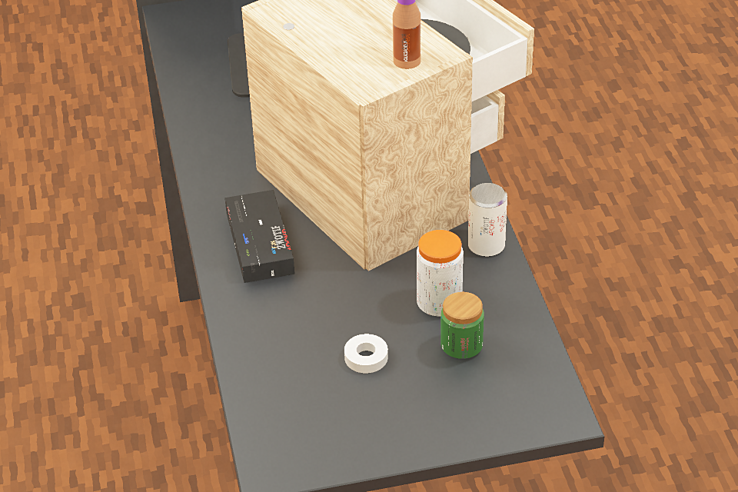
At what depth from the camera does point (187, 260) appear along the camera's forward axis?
392.0 centimetres

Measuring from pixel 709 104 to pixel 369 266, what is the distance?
2.123 metres

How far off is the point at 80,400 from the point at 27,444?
0.172 metres

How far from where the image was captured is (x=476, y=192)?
2726 mm

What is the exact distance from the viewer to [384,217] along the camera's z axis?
2710mm

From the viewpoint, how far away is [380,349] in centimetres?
259.1

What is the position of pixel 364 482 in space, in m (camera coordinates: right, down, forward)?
(-0.007, 0.363, 2.412)

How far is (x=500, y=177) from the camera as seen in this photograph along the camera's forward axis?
434.9 cm

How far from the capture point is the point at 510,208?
4250mm

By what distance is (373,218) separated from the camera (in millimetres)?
2694

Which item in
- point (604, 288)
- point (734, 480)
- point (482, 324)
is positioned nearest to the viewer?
point (482, 324)

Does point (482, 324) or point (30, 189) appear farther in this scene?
point (30, 189)

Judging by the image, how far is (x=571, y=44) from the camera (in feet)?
15.824

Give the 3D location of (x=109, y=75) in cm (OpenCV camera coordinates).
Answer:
(-78.7, -51.7, 475.9)

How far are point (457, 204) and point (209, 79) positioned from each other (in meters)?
0.678

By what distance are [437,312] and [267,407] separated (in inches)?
13.43

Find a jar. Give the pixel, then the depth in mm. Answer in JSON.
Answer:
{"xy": [438, 270], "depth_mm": 2594}

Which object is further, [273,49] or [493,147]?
[493,147]
